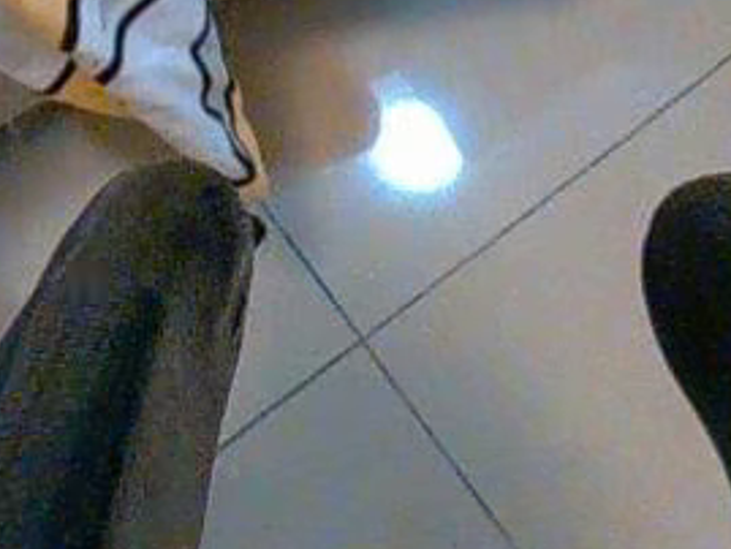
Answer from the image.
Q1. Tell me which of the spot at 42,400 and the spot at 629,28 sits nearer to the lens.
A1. Comparing how far the spot at 42,400 and the spot at 629,28 are from the camera, the nearer is the spot at 42,400.

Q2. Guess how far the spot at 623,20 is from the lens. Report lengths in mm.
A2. The spot at 623,20 appears at a camera distance of 840mm.

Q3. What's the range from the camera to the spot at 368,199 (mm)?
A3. From the lens, the spot at 368,199 is about 771mm away.

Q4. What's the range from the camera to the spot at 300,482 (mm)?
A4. The distance from the camera to the spot at 300,482 is 735mm.

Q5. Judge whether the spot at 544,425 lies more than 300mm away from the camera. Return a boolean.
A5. True

